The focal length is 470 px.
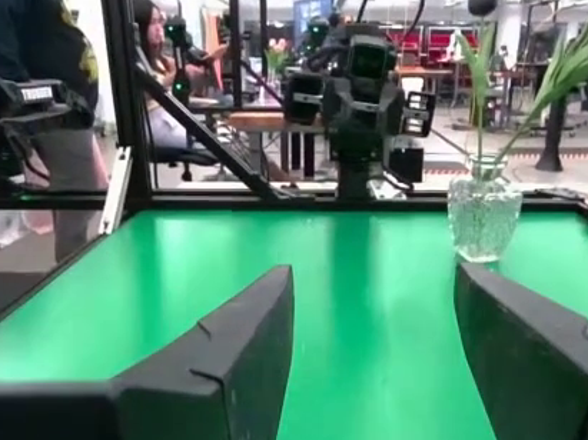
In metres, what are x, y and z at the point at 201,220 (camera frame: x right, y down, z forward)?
(-0.151, 0.001, 0.774)

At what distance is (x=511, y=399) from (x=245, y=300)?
50mm

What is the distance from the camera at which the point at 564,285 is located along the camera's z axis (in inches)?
20.31

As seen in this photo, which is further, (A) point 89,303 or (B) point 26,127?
(B) point 26,127

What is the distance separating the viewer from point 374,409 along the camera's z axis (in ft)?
1.141

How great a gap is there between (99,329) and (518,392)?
472 millimetres

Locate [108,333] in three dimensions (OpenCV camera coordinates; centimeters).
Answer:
(-18.2, 11.2, 47.0)

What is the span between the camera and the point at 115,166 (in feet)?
2.553

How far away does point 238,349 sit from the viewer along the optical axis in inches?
2.76

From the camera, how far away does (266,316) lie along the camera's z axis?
0.266 feet

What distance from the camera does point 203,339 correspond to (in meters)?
0.071

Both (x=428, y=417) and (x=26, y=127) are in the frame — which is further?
(x=26, y=127)

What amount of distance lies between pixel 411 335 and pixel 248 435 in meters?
0.389

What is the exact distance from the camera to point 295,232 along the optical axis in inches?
27.94

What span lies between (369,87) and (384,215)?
26.6 centimetres

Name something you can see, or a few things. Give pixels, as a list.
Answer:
- person (27,32)

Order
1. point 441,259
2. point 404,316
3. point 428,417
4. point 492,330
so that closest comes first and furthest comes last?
point 492,330
point 428,417
point 404,316
point 441,259

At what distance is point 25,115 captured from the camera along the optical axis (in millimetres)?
840
